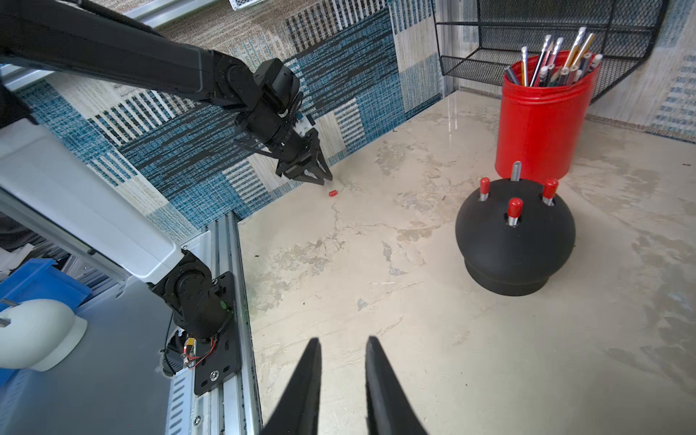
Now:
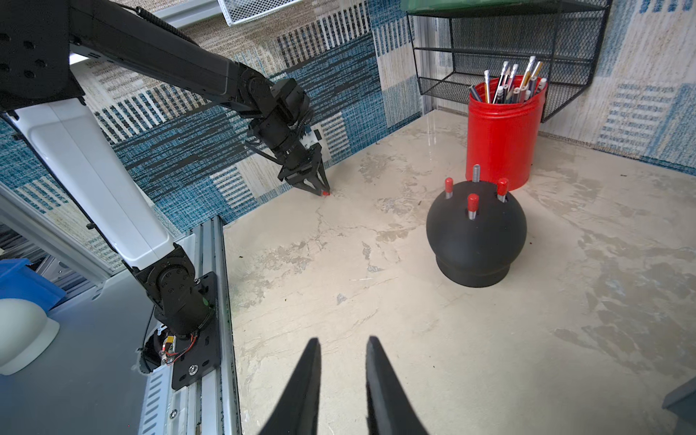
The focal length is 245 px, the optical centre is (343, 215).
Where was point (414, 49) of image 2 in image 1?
[436, 24]
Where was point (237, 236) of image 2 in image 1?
[252, 234]
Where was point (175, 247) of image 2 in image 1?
[185, 253]
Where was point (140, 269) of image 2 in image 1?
[155, 283]
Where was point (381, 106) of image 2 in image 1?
[398, 89]
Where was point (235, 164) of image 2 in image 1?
[246, 158]
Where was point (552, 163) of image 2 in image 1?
[598, 150]
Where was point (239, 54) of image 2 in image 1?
[246, 41]
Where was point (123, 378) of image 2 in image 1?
[147, 380]
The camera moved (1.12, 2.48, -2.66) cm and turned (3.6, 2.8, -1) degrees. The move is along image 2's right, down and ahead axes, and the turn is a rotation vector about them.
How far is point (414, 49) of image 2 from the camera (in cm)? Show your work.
Same point in image 1: (436, 24)
Lens distortion: small, but non-square pixels can throw off triangulation
Depth by eye ≈ 70.4 cm
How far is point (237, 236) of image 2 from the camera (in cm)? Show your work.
Same point in image 1: (252, 234)
Lens distortion: small
With the camera's turn undone = (252, 234) rotated by (-3.6, -2.8, 1) degrees = (237, 248)
Parallax in y = 248 − 236 = 12 px
Pixels from centre = 248 − 215 = 33 px
Depth = (focal length × move down − pixels from centre × move ahead) / parallax = (245 × 2.48 − 33 × (-2.66)) / 12 = (607.6 − (-87.78)) / 12 = 695.38 / 12 = 57.9 cm
